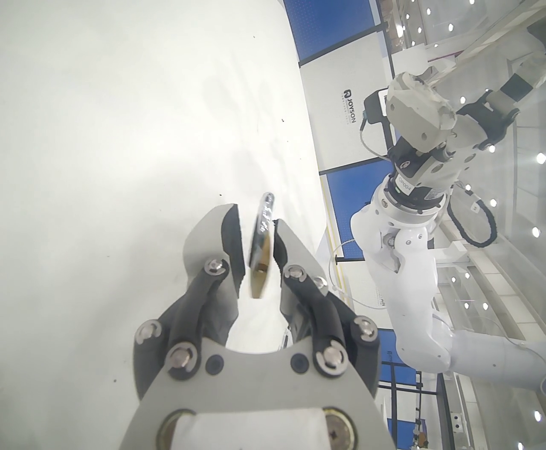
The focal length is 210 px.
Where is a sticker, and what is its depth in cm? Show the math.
Position in the image: (402, 183)
Opposite edges: (396, 178), (411, 191)
Size in the image = sqrt((411 - 396)^2 + (191 - 178)^2) = 20 px
Real size: about 2.3 cm
Depth = focal length * real size / size in the image = 210 * 2.3 / 20 = 24.1 cm
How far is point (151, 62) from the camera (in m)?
0.149
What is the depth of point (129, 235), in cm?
12.4
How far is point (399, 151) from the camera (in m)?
0.195
